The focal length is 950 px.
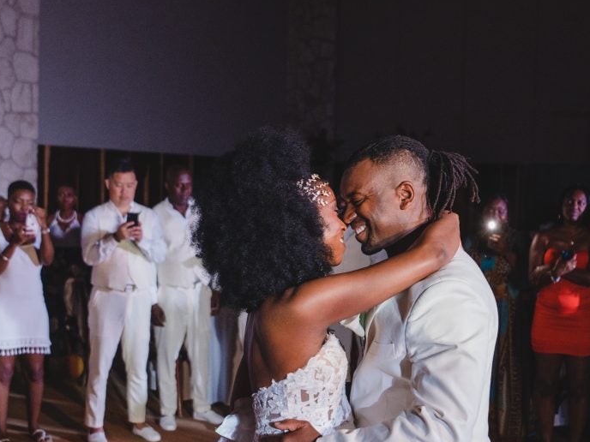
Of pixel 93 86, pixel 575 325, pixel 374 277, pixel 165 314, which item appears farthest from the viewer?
pixel 93 86

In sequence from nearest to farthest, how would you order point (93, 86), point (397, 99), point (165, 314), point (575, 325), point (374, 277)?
point (374, 277) → point (575, 325) → point (165, 314) → point (93, 86) → point (397, 99)

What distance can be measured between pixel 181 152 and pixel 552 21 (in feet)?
14.1

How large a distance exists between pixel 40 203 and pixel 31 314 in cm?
375

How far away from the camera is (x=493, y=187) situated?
10.7m

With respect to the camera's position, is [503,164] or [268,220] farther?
[503,164]

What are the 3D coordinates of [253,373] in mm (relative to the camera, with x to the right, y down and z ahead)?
(-90, 333, 2050)

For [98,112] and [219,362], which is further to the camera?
[98,112]

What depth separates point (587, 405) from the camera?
565 cm

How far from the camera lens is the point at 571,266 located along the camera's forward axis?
205 inches

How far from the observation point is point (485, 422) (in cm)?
214

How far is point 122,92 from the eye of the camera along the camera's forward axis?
9.97 meters

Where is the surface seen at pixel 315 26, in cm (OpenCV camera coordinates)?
(26, -243, 1194)

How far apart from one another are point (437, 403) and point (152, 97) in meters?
8.81

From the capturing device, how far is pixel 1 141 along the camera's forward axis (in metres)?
8.74

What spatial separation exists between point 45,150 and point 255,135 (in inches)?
302

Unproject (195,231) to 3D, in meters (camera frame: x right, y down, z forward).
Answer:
(-0.22, 0.02, 2.07)

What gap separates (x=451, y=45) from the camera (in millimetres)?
11008

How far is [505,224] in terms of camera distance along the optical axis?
5.70 metres

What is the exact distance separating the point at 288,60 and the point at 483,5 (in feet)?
8.28

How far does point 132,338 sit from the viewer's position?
19.1 feet

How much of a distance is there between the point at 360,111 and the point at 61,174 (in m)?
4.00

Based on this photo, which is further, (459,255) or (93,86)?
(93,86)
